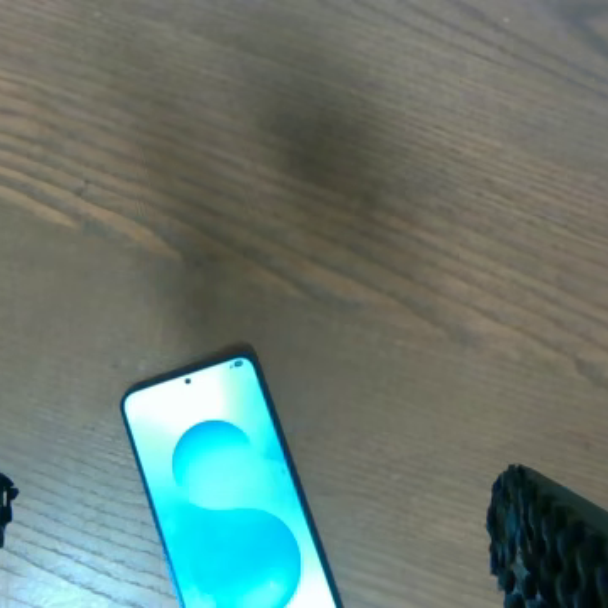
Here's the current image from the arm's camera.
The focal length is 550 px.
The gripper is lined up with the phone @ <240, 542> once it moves 0 cm left and 16 cm down.
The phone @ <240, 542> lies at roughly 28 cm from the camera.
